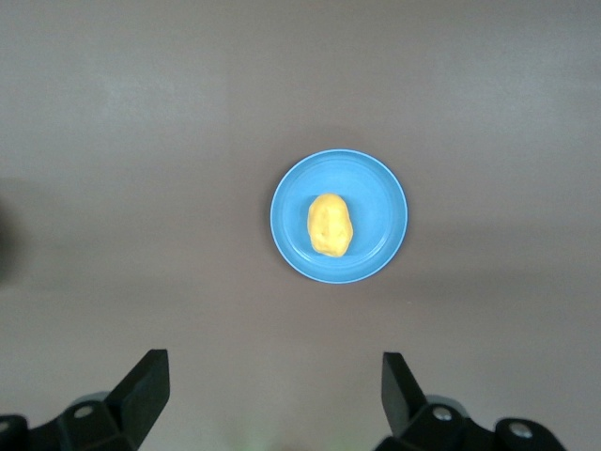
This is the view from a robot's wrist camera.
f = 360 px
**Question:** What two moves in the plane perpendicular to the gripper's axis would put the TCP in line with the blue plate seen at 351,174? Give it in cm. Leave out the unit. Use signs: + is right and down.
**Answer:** (+8.5, -9.3)

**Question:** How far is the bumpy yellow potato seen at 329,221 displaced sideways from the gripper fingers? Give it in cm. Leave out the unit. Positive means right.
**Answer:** +5.0

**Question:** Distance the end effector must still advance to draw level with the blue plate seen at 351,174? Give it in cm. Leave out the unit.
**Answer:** 37.5

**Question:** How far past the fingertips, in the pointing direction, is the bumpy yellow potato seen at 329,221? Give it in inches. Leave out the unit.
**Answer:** 13.3

